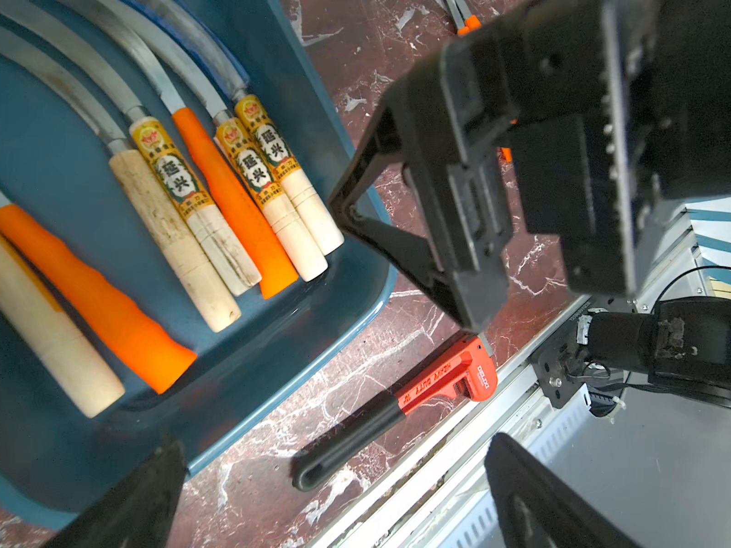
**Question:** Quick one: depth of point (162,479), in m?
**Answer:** 0.076 m

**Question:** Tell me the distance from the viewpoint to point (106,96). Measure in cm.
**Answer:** 19.3 cm

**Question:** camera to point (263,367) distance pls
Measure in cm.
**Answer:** 21.4 cm

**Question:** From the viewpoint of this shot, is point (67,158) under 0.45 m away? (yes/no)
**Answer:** yes

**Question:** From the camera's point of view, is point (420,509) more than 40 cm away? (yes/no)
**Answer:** no

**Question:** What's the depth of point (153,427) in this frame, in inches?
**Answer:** 7.7 in

